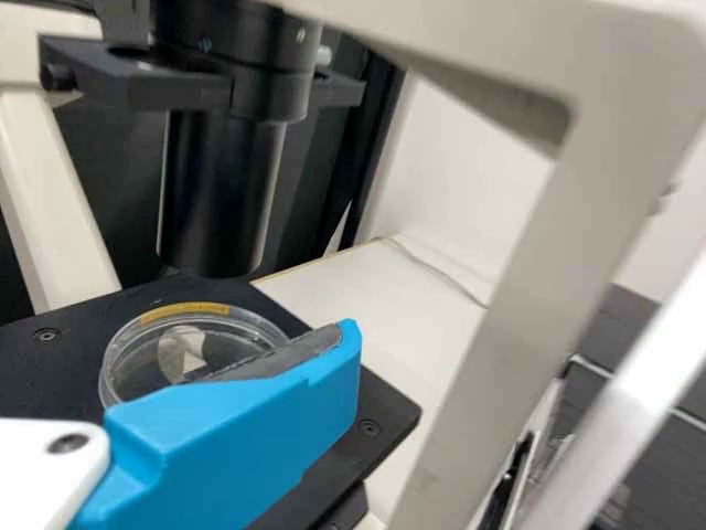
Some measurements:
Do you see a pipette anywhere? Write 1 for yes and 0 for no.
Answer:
0
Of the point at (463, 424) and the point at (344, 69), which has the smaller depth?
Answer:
The point at (463, 424).
